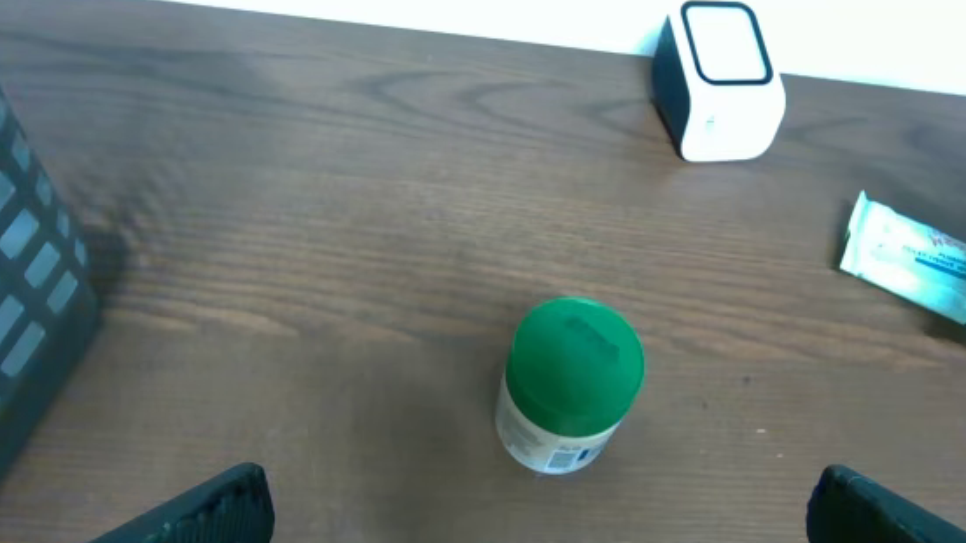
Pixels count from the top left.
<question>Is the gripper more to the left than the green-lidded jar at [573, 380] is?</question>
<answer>Yes.</answer>
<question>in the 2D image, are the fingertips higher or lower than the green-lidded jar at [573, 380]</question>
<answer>Lower.</answer>
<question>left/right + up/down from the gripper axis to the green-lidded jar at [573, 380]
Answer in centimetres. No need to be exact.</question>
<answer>Right: 2 cm and down: 8 cm.</answer>
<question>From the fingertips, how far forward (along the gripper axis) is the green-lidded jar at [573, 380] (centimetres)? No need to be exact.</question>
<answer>~15 cm.</answer>
